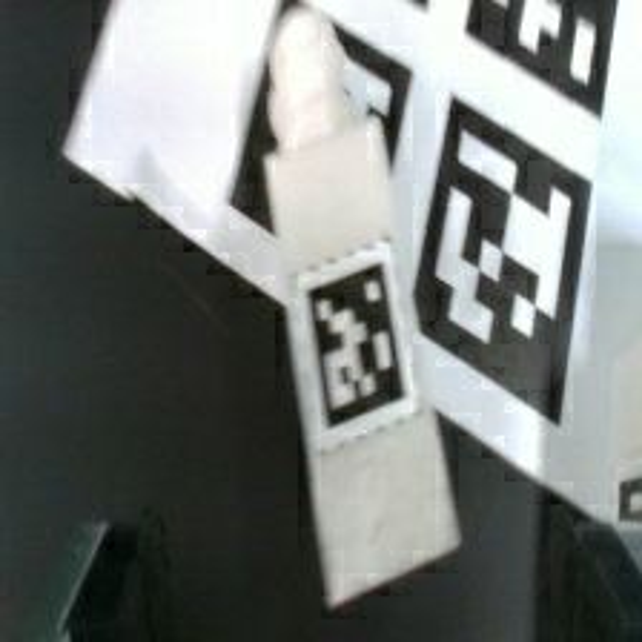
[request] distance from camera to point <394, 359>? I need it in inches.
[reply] 4.2 in.
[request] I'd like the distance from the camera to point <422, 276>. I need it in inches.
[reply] 5.6 in.
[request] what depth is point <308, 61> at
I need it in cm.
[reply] 12.5 cm.
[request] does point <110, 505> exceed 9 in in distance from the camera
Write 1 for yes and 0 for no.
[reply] 0
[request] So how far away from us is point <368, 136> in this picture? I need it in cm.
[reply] 11.6 cm.
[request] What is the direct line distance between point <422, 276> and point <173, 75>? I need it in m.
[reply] 0.090 m.
